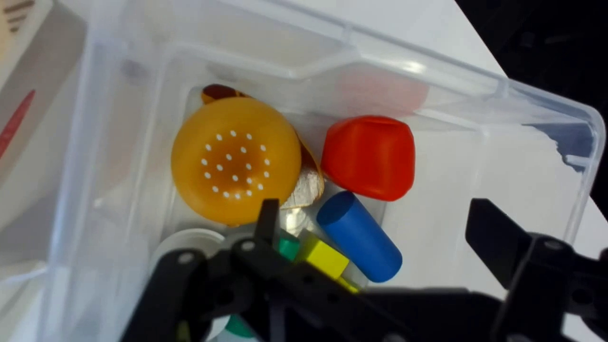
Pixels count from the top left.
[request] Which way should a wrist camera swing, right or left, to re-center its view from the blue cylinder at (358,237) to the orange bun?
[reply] left
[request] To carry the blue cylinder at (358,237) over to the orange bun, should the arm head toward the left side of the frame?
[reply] yes
